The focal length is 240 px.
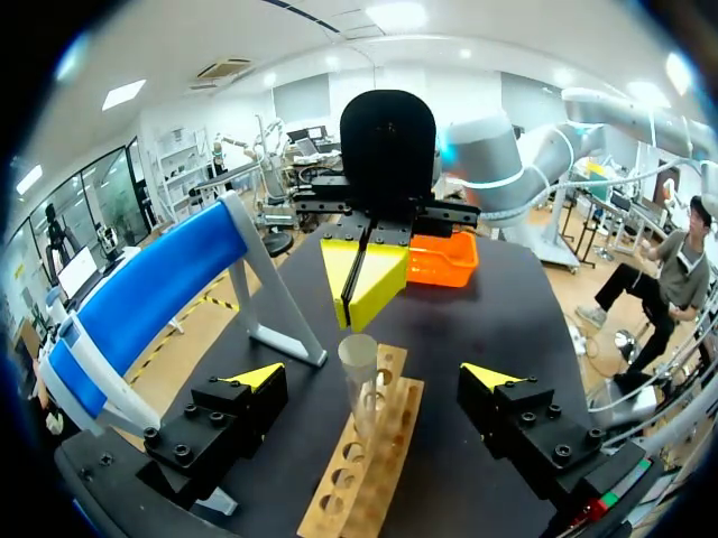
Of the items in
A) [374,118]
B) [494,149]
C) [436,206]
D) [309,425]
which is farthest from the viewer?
[309,425]

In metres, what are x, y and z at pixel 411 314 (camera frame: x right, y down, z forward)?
(0.075, 0.063, 0.436)

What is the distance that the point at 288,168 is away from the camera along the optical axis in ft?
6.665

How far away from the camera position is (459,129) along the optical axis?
0.647ft

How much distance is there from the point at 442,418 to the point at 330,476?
0.582 feet

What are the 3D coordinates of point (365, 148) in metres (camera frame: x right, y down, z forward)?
(-0.004, -0.092, 0.148)

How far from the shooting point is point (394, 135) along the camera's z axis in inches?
5.39

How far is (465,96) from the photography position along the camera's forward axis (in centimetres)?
346.0

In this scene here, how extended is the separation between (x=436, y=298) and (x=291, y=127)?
6222mm

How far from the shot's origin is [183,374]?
1110 mm

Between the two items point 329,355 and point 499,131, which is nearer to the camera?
point 499,131

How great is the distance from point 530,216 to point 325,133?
4.510 meters

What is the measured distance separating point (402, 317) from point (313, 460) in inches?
11.21

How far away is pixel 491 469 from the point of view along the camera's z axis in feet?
0.662

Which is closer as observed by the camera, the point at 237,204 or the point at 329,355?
the point at 237,204

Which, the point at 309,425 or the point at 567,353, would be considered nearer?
the point at 309,425

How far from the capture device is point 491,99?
3.322 metres

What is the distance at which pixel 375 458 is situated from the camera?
226 mm

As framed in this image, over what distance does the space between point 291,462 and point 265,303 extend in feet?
1.101

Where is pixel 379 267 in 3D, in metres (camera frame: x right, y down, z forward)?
(0.004, -0.006, 0.114)

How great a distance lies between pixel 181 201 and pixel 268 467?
14.820 ft

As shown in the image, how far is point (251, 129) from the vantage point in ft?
14.044

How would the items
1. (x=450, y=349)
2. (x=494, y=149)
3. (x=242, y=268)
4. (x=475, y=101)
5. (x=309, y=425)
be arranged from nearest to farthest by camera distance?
(x=494, y=149) → (x=309, y=425) → (x=242, y=268) → (x=450, y=349) → (x=475, y=101)
